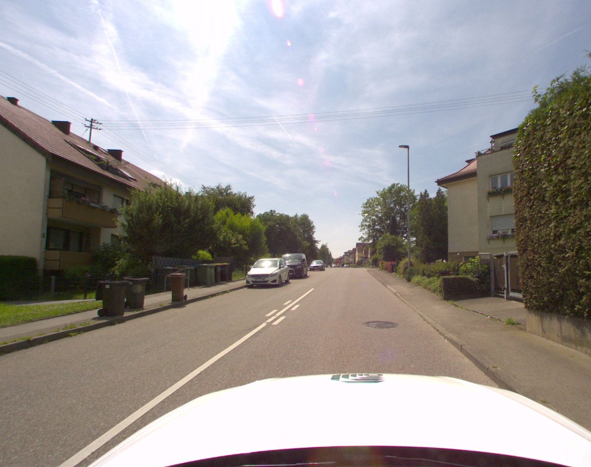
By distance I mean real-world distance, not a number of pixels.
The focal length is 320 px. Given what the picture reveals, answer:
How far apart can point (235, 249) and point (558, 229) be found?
90.4 ft

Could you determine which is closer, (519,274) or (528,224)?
(528,224)

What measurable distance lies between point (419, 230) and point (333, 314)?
1579 inches

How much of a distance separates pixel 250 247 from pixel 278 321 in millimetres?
30232

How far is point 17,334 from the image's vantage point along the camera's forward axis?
21.8 ft

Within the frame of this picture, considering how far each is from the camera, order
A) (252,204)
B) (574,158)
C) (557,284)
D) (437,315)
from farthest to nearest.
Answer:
(252,204) > (437,315) > (557,284) > (574,158)

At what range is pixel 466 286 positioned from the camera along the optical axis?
34.1ft

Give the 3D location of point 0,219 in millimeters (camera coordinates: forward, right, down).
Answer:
(19139, -14492, -578)

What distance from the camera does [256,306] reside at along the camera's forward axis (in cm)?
1022

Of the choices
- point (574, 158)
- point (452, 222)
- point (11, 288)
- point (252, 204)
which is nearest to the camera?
point (574, 158)

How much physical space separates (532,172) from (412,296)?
7.28 metres

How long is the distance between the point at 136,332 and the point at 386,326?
513cm

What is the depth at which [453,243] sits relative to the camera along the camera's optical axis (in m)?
25.0

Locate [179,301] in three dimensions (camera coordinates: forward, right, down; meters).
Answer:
(11.53, -3.77, 2.31)

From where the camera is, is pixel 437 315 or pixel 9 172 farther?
pixel 9 172

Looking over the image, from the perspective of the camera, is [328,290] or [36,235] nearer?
[328,290]

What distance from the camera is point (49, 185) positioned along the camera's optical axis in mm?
19293

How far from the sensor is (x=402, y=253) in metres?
36.1

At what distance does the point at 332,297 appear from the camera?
457 inches

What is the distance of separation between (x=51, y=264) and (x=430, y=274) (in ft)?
62.5

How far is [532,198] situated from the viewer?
4.59 metres

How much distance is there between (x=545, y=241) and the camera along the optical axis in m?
4.25

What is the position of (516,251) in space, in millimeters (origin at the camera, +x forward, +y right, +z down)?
(5110, 4005, 302)
